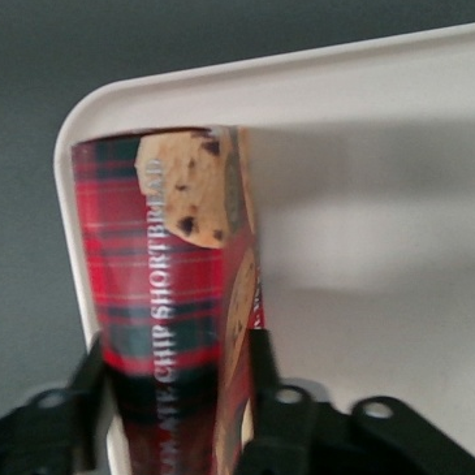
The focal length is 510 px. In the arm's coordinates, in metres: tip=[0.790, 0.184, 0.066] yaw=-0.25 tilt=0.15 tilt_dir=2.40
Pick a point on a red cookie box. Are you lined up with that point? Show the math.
Red cookie box: at (165, 257)
Spot straight below the gripper: (178, 348)
Gap right in the picture ~ 0.006 m (as if seen from straight overhead; perspective puts the point's pixel left of the landing spot)
Gap up in the picture ~ 0.039 m
Picture right, in the arm's axes = (cos(yaw), sin(yaw)) = (cos(-0.25), sin(-0.25)) = (0.969, -0.247)
Picture up, in the arm's axes = (-sin(yaw), cos(yaw)) = (0.247, 0.969)
Move = gap right * picture right + gap up * picture up = 0.006 * (0.969, -0.247) + 0.039 * (0.247, 0.969) = (0.015, 0.036) m
Goal = tip + move = (0.790, 0.184) + (0.015, 0.036) = (0.805, 0.220) m
Distance to move = sqrt(0.015**2 + 0.036**2) = 0.039 m
Lined up (within 0.02 m)? 0.039 >= 0.02, so no
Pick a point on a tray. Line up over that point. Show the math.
Tray: at (420, 193)
Spot straight below the gripper: (178, 348)
Gap right in the picture ~ 0.085 m
Gap up in the picture ~ 0.047 m
Picture right, in the arm's axes = (cos(yaw), sin(yaw)) = (cos(-0.25), sin(-0.25)) = (0.969, -0.247)
Picture up, in the arm's axes = (-sin(yaw), cos(yaw)) = (0.247, 0.969)
Move = gap right * picture right + gap up * picture up = 0.085 * (0.969, -0.247) + 0.047 * (0.247, 0.969) = (0.094, 0.025) m
Goal = tip + move = (0.790, 0.184) + (0.094, 0.025) = (0.884, 0.209) m
Distance to move = sqrt(0.094**2 + 0.025**2) = 0.097 m
Lined up to begin with (within 0.02 m)? 0.097 >= 0.02, so no
